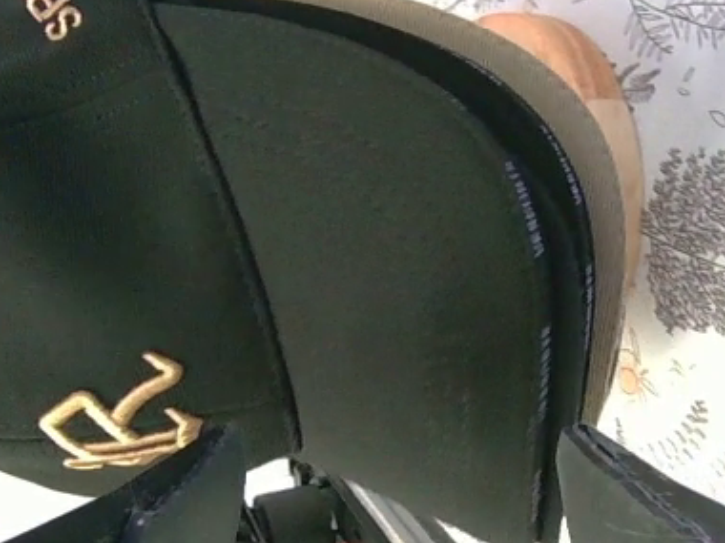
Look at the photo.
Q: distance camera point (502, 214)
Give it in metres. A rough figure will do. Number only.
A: 0.15
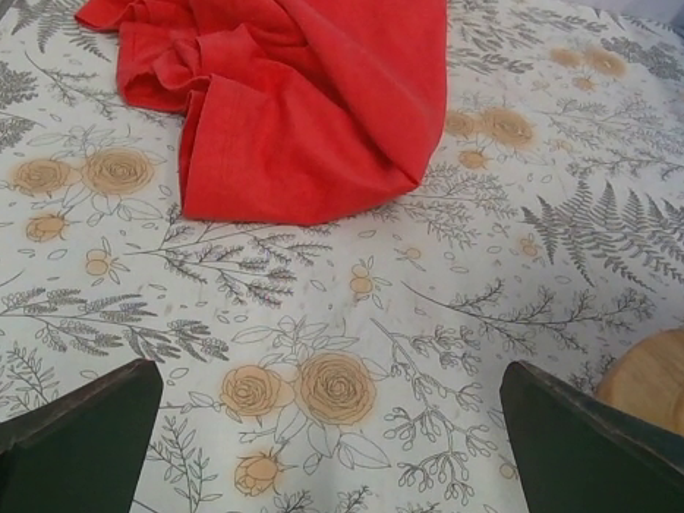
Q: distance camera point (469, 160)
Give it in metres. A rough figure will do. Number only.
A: 0.40
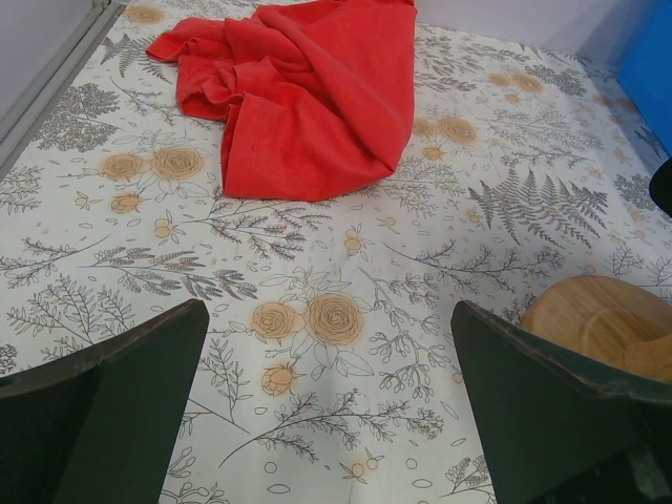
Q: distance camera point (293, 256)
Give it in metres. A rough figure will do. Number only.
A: 0.30
